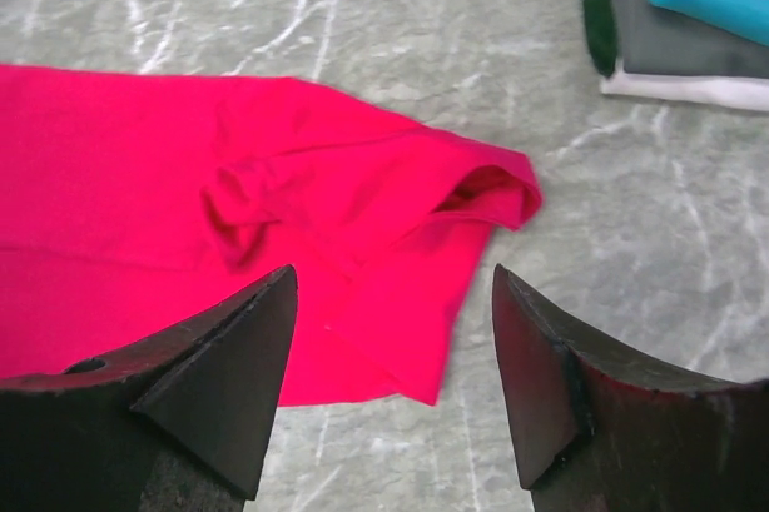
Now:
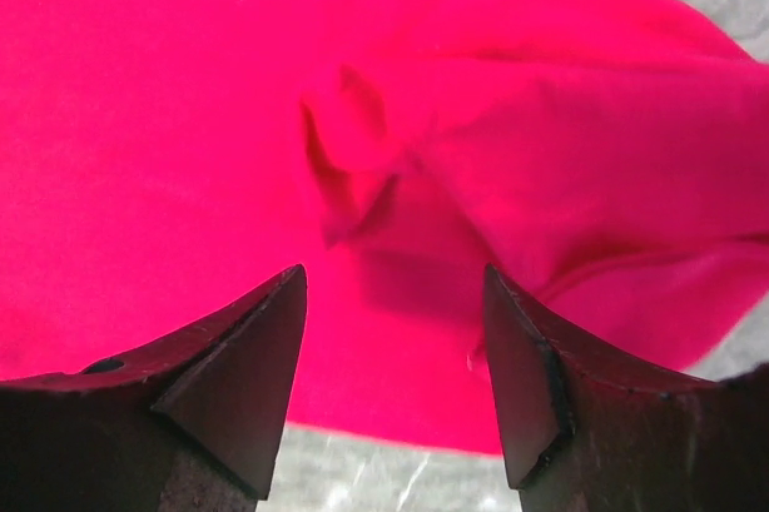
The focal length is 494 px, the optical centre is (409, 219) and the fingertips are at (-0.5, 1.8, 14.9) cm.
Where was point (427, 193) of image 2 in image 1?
[284, 230]
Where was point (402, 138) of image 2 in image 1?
[258, 200]
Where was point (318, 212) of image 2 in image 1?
[222, 252]
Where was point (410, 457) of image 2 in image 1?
[316, 417]
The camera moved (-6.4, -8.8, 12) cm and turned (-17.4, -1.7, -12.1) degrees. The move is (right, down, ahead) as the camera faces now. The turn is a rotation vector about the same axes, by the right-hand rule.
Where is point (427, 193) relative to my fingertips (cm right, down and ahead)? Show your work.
In image 1: (284, 230)
Lens distortion: small
Without the rotation = (284, 230) rotated by (17.4, 1.7, 12.1) degrees = (311, 51)
Parallax in y = 51 - 193 = -142 px
Pixels from centre = 51 - 219 = -168 px
Depth = (focal length * move down - pixels from centre * move ahead) / parallax = (494 * (-8.8) - (-168) * 12) / (-142) = (-4347.2 - (-2016)) / (-142) = -2331.2 / (-142) = 16.4 cm
Right of the camera = (x - centre x) * depth / focal length = (427 - 409) * 16.4 / 494 = 0.6 cm
Down from the camera = (y - centre y) * depth / focal length = (193 - 219) * 16.4 / 494 = -0.9 cm
Offset = (right, down, depth) - fingertips = (0.6, -0.9, 16.4) - (-0.5, 1.8, 14.9) = (1.1, -2.7, 1.5) cm
Would closing now pinch that exact spot? no
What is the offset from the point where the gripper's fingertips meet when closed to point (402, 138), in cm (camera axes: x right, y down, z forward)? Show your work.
In image 1: (258, 200)
Lens distortion: small
Without the rotation = (258, 200) rotated by (17.4, 1.7, 12.1) degrees = (288, 12)
Parallax in y = 12 - 138 = -126 px
Pixels from centre = 12 - 219 = -207 px
Depth = (focal length * move down - pixels from centre * move ahead) / parallax = (494 * (-8.8) - (-207) * 12) / (-126) = (-4347.2 - (-2484)) / (-126) = -1863.2 / (-126) = 14.8 cm
Right of the camera = (x - centre x) * depth / focal length = (402 - 409) * 14.8 / 494 = -0.2 cm
Down from the camera = (y - centre y) * depth / focal length = (138 - 219) * 14.8 / 494 = -2.4 cm
Offset = (right, down, depth) - fingertips = (-0.2, -2.4, 14.8) - (-0.5, 1.8, 14.9) = (0.3, -4.2, -0.1) cm
Would closing now pinch that exact spot? no
